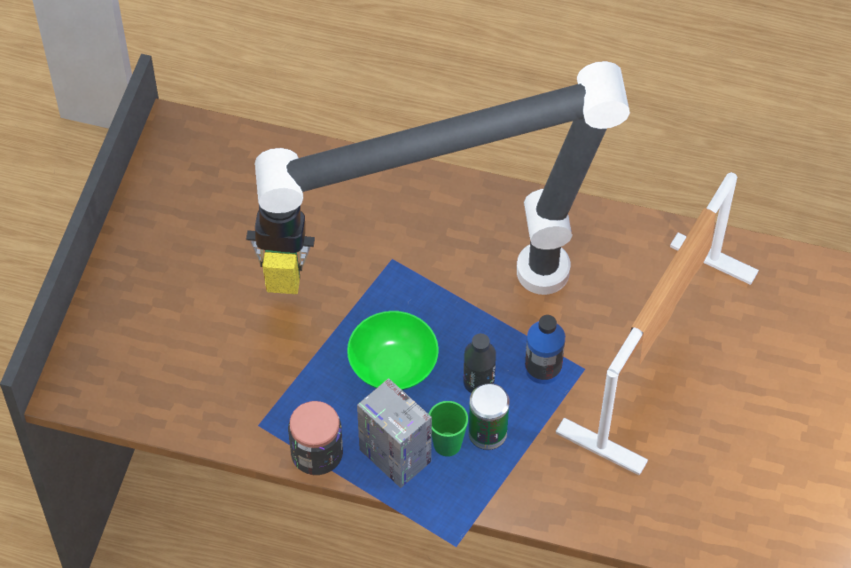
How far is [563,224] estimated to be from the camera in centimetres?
364.3

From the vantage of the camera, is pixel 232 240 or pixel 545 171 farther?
pixel 545 171

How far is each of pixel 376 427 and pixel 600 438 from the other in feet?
1.27

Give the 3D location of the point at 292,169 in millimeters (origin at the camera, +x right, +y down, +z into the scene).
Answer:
(-214, -185, 3462)

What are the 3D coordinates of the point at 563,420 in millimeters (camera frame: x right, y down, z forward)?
(235, 232, 3663)

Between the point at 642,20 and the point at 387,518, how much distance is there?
1.42 m

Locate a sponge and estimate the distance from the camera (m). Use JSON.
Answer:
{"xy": [281, 272], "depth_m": 3.694}

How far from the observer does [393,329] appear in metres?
3.75

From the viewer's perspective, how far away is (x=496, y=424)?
3567mm

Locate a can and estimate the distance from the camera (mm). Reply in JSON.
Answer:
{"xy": [488, 416], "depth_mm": 3543}

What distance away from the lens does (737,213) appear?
4.78 meters

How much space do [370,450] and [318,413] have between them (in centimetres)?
11.7

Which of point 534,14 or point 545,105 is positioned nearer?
point 545,105

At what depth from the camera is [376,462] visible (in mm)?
3619

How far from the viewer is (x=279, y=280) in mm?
3719

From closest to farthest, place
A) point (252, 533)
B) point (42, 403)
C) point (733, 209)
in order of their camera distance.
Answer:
point (42, 403)
point (252, 533)
point (733, 209)

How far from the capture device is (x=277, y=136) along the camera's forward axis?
399.0 cm

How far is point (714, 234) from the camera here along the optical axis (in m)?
3.78

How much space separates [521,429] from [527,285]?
27.8 centimetres
